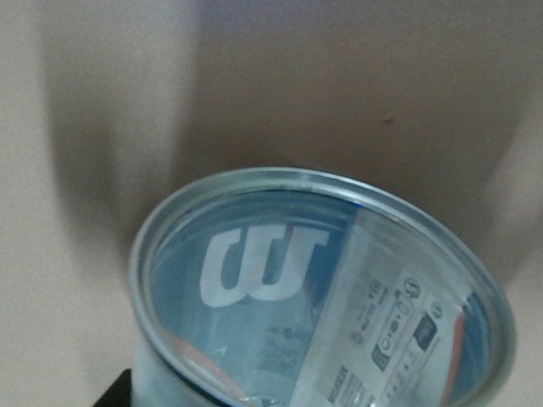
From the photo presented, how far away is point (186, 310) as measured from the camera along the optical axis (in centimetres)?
13.3

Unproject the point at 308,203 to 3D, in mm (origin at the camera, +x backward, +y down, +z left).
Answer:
(-125, 0, -10)

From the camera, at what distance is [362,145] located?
12.0 centimetres

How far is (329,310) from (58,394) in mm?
121

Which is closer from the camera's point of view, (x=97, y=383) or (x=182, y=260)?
(x=182, y=260)

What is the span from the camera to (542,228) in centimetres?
12.4

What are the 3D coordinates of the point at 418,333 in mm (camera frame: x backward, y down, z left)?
(-121, 34, -38)

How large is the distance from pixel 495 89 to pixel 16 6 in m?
0.110

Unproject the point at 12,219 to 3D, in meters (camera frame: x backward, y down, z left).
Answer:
(-0.146, 0.005, 0.076)

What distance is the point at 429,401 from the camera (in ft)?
0.383

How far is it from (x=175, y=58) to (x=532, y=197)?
0.096 meters

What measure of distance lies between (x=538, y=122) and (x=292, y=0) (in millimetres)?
64

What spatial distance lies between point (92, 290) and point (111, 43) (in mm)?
81

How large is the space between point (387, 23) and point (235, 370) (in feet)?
0.354

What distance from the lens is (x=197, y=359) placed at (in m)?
0.141

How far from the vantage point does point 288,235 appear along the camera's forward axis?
13.0cm

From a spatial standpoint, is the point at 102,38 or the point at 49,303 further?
the point at 49,303

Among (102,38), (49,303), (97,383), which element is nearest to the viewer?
(102,38)

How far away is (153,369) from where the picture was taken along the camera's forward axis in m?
0.092

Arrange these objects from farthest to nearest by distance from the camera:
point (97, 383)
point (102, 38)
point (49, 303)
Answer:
point (97, 383)
point (49, 303)
point (102, 38)

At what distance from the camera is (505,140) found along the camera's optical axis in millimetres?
113

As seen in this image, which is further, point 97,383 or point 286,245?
point 97,383

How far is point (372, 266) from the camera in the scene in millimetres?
126
